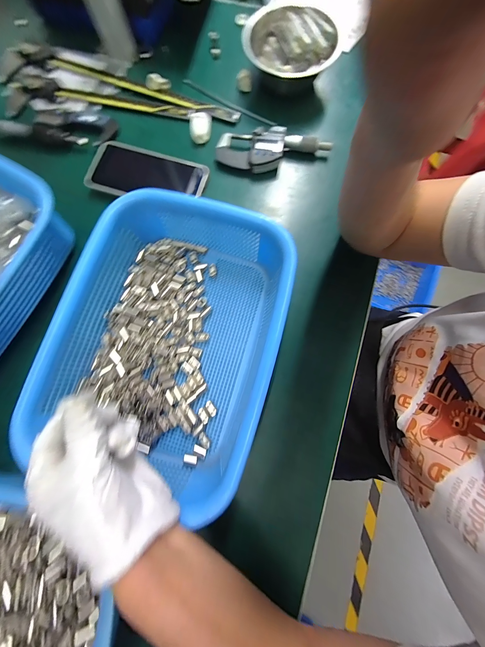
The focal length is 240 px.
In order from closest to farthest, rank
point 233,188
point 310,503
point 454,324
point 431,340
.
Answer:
point 454,324, point 431,340, point 310,503, point 233,188

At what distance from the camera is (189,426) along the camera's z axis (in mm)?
265

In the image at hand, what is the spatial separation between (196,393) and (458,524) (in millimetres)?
231

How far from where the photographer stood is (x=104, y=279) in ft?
0.91

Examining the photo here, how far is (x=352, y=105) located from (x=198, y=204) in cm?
28.4

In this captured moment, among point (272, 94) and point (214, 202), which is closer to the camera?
point (214, 202)

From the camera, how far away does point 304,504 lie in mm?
267

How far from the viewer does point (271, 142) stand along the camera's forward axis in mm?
318

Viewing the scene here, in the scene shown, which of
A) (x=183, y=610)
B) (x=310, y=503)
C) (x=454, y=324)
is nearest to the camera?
(x=183, y=610)

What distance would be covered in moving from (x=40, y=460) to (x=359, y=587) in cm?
127.7

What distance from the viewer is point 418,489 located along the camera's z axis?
0.21m

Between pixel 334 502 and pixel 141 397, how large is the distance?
3.702 ft

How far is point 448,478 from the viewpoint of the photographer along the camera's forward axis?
0.614 feet

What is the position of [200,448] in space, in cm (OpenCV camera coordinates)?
(-4.5, 13.3, 26.3)

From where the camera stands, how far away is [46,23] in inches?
15.94

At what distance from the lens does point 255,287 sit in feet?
0.99

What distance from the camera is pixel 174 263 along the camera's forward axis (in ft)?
0.98

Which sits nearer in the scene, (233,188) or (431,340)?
(431,340)

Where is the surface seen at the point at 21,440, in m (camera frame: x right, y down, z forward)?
(-0.189, 0.099, 0.208)

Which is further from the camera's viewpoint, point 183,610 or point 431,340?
point 431,340

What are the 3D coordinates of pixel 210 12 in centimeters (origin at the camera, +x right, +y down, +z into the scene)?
(-5.6, -53.6, 41.3)

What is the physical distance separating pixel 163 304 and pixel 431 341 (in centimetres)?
28.5

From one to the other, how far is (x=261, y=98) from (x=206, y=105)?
0.278 ft
